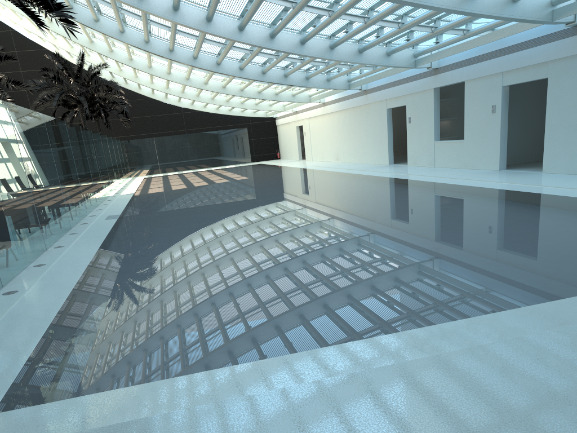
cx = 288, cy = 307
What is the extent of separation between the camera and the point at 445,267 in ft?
18.4

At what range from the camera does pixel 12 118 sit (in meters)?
8.75

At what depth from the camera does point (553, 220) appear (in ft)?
24.1

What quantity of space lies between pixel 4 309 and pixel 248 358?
11.8 feet

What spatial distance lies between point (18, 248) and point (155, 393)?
224 inches

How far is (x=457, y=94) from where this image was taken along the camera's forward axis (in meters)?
18.7

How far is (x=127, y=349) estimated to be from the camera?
4.27m

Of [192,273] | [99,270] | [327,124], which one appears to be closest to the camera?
[192,273]

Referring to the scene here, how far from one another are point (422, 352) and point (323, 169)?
2082 cm

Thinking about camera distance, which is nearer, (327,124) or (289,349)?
(289,349)

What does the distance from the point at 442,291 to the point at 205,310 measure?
2381 mm

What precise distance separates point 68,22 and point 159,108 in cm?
3054

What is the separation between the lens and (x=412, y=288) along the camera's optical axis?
4999 mm

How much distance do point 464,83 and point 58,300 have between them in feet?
58.6

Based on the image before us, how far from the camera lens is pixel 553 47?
11.6 m

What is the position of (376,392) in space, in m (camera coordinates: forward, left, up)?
(3.02, -0.54, -0.52)

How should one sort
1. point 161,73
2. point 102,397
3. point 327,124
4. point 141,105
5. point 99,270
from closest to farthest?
point 102,397, point 99,270, point 161,73, point 327,124, point 141,105

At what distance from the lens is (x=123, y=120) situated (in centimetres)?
3676

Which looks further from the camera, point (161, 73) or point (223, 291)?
point (161, 73)

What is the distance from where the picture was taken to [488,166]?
14718 mm

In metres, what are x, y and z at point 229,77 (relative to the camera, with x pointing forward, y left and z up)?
(23.32, 2.80, 10.93)

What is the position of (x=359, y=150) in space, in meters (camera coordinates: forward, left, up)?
(24.16, -3.48, 7.75)

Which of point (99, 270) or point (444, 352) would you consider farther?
point (99, 270)
